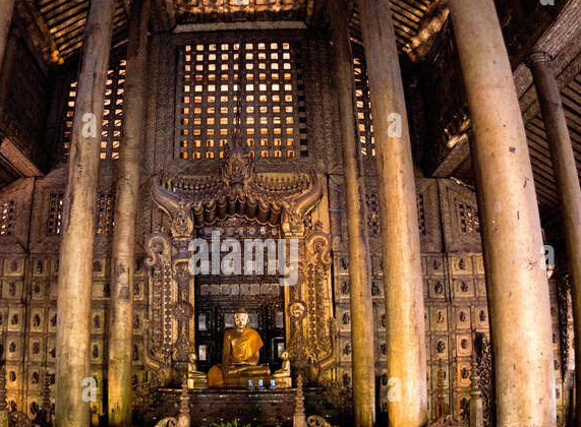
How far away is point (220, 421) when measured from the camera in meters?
11.4

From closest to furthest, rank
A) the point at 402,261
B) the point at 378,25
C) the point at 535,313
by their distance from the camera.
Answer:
the point at 535,313 → the point at 402,261 → the point at 378,25

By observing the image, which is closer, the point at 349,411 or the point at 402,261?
the point at 402,261

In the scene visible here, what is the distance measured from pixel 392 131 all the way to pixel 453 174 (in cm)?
845

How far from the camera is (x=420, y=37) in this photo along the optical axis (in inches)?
633

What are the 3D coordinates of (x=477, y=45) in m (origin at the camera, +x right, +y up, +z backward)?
(1.53, 1.35, -5.14)

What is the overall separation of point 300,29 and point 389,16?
763cm

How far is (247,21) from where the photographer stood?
16.9 m

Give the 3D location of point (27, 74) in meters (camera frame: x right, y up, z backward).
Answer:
(-6.76, 3.44, -14.50)

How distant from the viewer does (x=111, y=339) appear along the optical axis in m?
10.6

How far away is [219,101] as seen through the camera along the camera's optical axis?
16067mm

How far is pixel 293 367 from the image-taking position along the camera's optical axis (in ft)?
44.9

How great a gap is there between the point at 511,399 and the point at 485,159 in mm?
1879

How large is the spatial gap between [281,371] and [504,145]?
1008 cm

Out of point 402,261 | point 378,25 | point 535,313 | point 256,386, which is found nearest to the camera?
point 535,313

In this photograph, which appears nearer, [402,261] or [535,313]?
[535,313]

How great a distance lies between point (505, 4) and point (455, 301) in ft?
24.0

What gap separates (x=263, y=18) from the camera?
16909 mm

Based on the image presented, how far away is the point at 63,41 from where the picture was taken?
15146 mm

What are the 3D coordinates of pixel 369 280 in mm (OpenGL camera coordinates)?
(1489, -1360, -10929)

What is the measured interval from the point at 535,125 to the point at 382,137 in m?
8.31

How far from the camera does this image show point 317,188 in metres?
15.1
